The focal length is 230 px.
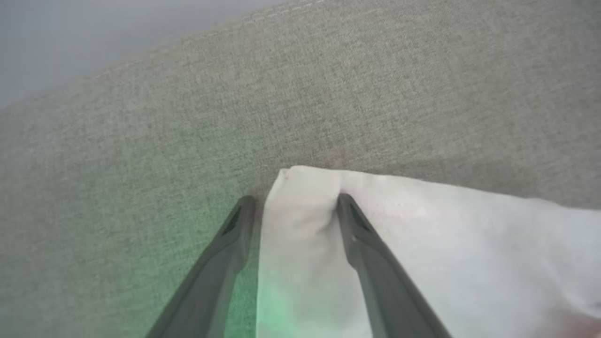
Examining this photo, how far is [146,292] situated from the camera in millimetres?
95

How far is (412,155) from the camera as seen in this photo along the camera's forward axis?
102mm

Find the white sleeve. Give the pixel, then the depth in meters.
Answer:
(446, 243), 0.094 meters

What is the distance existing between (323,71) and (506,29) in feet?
0.303

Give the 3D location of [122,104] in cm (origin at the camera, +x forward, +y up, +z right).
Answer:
(11.0, 2.8, -8.6)

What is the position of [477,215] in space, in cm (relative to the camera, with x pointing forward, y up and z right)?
(9.4, -2.3, 7.4)

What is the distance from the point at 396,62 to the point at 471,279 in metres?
0.100

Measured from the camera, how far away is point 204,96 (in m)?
0.108

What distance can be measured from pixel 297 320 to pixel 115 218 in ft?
0.302

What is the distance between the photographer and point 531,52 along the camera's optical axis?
10.4 cm

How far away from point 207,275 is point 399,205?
0.251ft

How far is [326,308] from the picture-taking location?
0.302 feet

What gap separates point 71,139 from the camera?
0.357ft

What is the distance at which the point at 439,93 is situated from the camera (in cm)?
10.4

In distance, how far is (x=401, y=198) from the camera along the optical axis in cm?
9.7
